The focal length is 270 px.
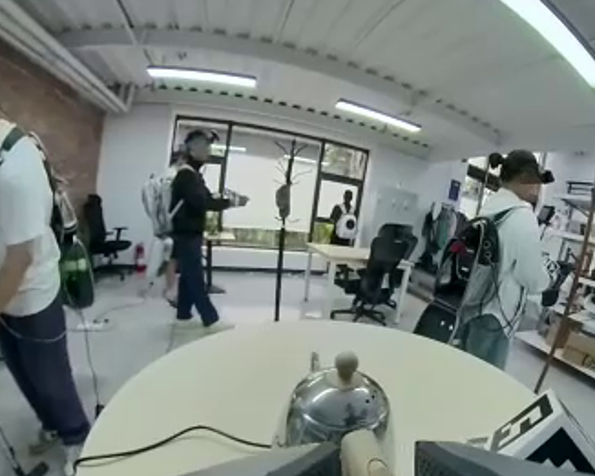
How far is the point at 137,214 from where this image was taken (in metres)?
4.785

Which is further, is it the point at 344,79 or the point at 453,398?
the point at 344,79

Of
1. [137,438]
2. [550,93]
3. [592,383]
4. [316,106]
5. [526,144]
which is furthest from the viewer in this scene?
[316,106]

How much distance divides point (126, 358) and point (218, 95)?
427.2cm

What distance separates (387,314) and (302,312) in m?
1.049

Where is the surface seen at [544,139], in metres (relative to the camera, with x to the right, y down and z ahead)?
(3.250, -1.627, 2.948)

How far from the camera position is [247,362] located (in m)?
0.653

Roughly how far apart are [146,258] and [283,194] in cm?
341.7

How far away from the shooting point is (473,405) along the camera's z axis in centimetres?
45.8

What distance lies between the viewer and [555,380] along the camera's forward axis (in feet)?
5.353

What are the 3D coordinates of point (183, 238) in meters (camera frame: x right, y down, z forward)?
(-1.038, -0.025, 2.616)

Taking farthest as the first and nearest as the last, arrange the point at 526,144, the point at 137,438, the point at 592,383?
1. the point at 526,144
2. the point at 592,383
3. the point at 137,438

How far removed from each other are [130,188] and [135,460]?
5.215 meters

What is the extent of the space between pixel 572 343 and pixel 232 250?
535.2 centimetres

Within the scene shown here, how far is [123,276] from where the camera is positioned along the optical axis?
167.54 inches

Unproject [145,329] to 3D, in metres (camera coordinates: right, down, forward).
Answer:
(-1.497, 0.790, 2.554)

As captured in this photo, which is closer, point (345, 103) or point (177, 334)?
point (177, 334)

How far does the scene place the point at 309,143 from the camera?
537.4 centimetres

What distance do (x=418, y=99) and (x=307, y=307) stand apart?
10.121 feet

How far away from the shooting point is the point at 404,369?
25.03 inches

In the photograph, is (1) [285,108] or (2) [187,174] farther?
(1) [285,108]

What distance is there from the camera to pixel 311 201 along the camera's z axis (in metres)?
5.466

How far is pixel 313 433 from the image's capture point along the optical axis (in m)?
0.211
